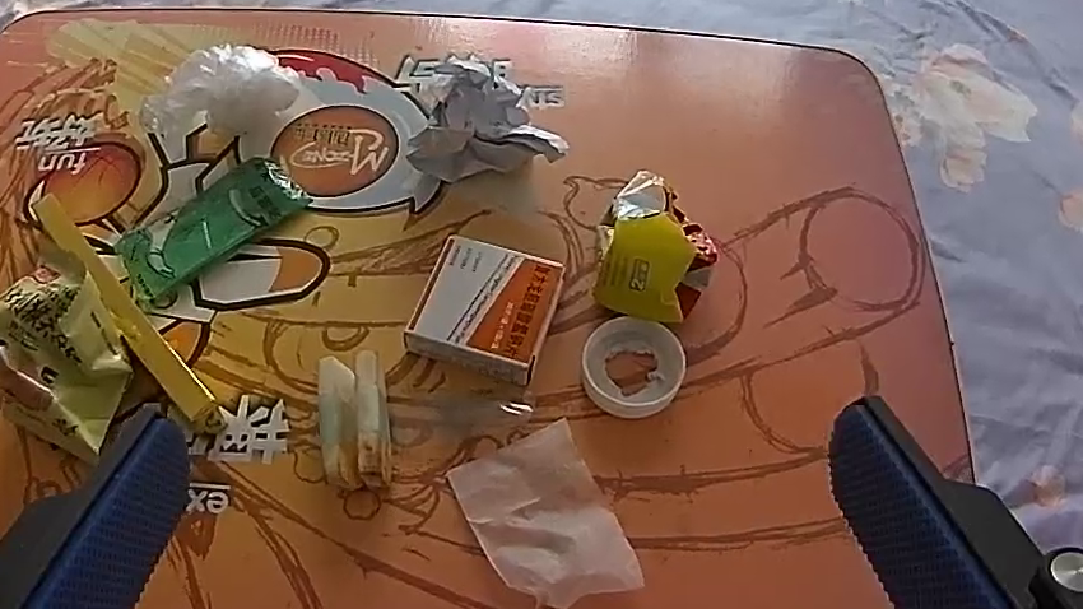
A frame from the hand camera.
Does the right half of the photo contain less or more of the green wrapper at pixel (213,232) than the left half?

less

In image pixel coordinates, with x growing rightward, does the tape roll at pixel (633,366) have a smaller x value than the green wrapper at pixel (213,232)?

no

If the image were cropped to keep only x >= width / 2, would the part of the yellow snack bag at pixel (47,340) be cut out?

yes

